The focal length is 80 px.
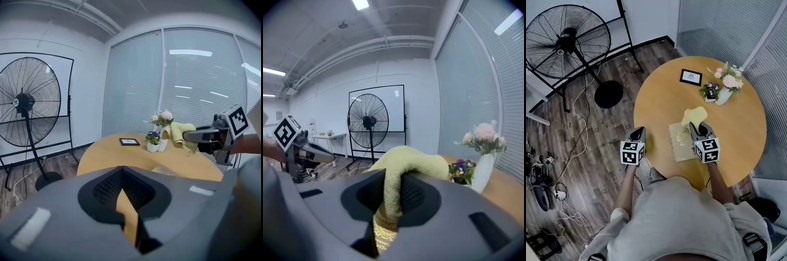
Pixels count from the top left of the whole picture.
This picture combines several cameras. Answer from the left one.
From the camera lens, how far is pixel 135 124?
1.151 m

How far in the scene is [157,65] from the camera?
0.838 metres

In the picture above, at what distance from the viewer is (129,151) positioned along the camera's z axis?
515 mm

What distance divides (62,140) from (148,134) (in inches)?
58.21

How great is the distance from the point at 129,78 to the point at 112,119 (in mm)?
781

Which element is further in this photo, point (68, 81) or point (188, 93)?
point (68, 81)

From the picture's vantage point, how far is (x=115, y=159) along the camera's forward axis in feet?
1.311

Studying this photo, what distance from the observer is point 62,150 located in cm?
116.6

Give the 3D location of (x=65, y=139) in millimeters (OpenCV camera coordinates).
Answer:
(-1190, 170, 1141)

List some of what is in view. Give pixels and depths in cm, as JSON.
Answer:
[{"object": "cloth", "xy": [180, 134], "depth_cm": 22.1}]

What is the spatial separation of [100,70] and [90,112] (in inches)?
35.58

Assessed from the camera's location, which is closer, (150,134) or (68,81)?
(150,134)

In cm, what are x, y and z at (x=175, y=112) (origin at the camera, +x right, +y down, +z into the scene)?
(53.4, -20.8, 84.9)

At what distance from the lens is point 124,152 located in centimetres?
49.2

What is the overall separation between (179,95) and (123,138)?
2.666 feet

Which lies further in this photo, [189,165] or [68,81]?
[68,81]

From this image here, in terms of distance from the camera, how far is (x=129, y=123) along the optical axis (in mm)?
1211

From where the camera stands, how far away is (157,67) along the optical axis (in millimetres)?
842
